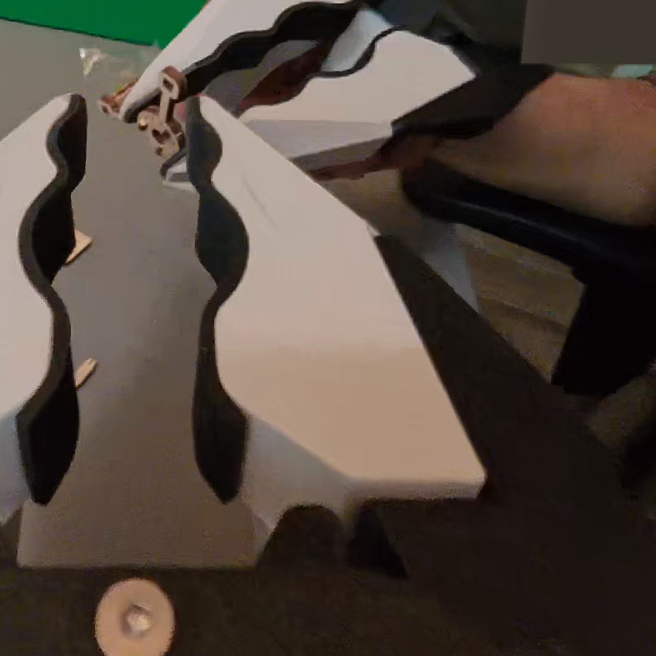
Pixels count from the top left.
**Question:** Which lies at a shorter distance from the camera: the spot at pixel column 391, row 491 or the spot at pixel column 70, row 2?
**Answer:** The spot at pixel column 391, row 491.

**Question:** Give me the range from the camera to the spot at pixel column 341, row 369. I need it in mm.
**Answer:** ~81 mm.

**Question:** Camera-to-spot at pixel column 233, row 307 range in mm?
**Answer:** ~85 mm.

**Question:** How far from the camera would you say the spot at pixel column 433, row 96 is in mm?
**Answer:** ~200 mm.

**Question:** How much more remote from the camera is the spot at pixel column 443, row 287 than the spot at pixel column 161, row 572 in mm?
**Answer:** ~37 mm.

